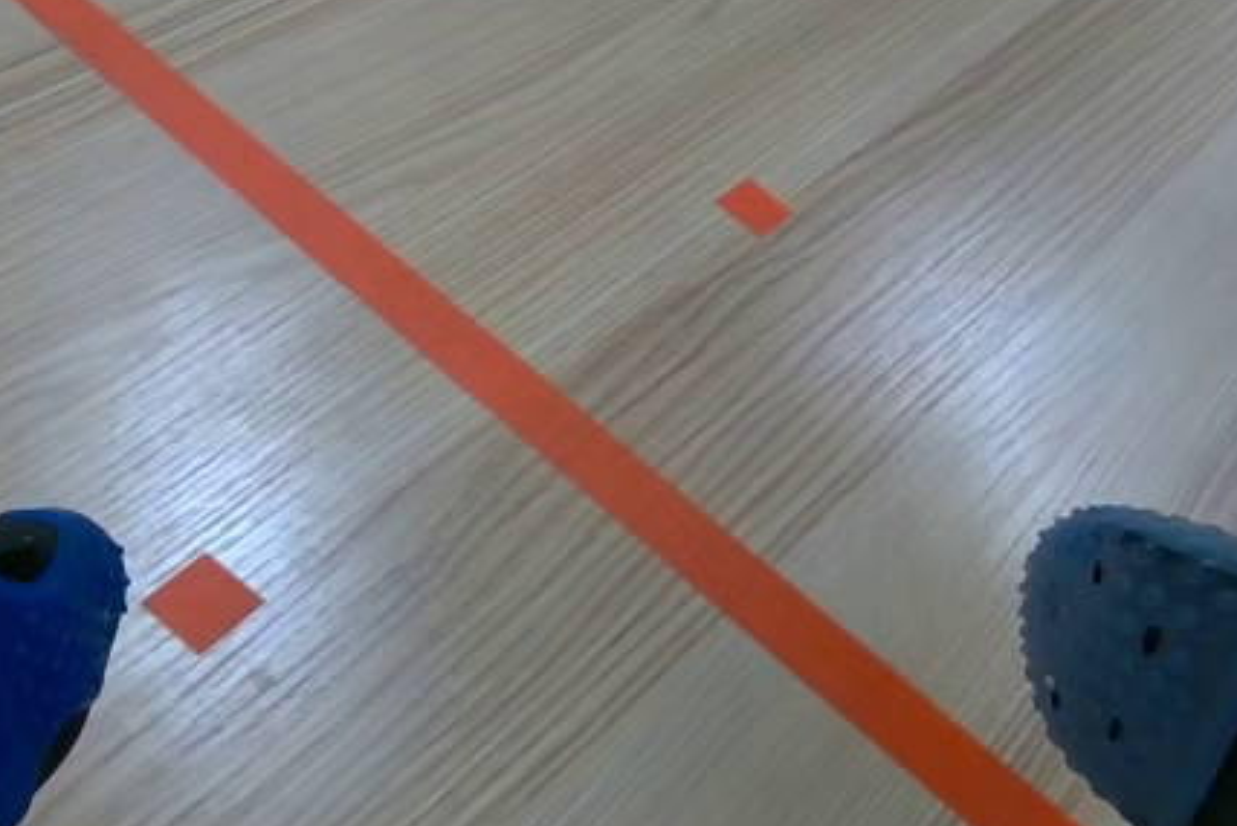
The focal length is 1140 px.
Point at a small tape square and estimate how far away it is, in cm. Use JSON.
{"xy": [207, 604], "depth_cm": 26.2}
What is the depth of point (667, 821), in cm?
24.8
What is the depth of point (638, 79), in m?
0.388
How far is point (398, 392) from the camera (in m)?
0.302
